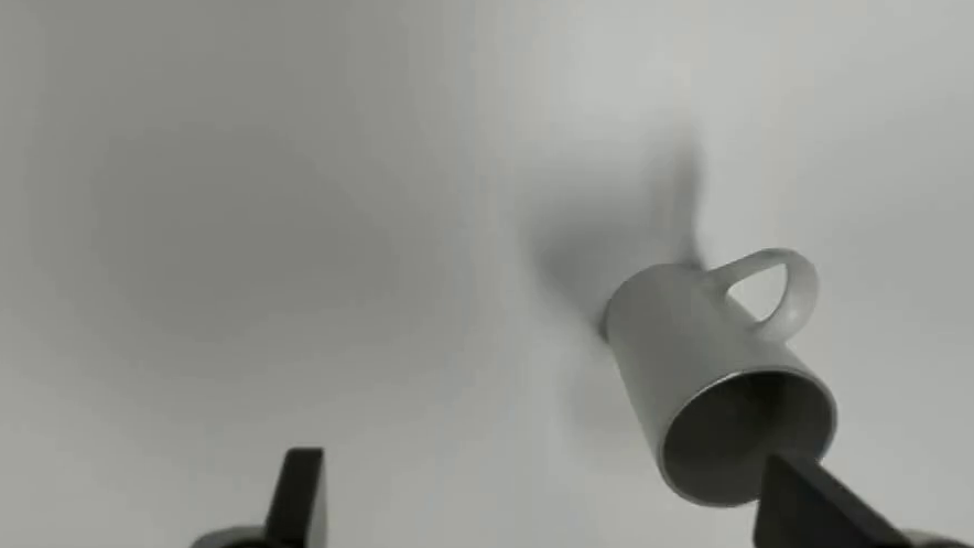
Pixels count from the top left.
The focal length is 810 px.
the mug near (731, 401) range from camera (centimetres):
44
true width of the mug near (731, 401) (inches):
3
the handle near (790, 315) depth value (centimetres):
37
